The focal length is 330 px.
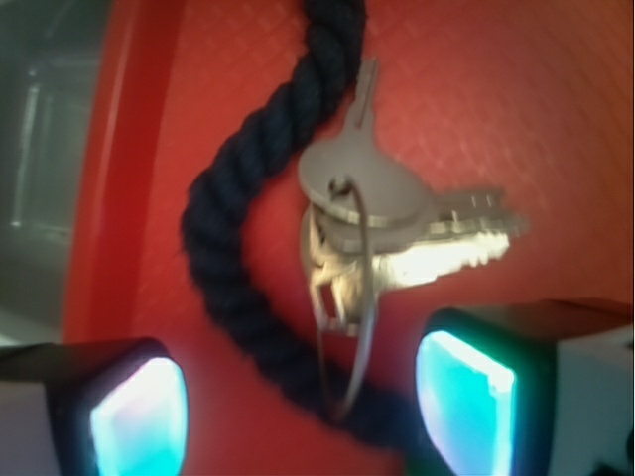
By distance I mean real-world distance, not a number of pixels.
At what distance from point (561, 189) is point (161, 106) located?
130 mm

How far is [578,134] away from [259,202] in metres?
0.098

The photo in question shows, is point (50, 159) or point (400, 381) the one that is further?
point (50, 159)

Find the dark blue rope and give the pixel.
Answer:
(233,249)

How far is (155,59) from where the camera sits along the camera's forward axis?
0.104 metres

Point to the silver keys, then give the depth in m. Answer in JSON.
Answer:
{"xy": [397, 223], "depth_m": 0.088}

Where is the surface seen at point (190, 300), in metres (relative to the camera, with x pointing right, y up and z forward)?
(-0.039, -0.020, 0.113)

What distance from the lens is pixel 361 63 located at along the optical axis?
9.7cm

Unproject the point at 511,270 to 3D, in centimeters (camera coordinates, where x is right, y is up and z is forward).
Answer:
(6.1, -0.8, 9.3)

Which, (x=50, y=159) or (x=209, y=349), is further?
(x=50, y=159)

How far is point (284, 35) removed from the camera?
0.104m

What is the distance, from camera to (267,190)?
0.345 feet

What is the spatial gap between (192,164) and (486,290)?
0.333ft

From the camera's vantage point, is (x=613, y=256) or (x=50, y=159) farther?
(x=50, y=159)

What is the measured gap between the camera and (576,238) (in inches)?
3.51

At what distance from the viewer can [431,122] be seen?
9.6 centimetres

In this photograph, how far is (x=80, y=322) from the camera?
0.099 m

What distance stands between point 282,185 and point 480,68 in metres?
0.070

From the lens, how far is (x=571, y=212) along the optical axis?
3.52 inches
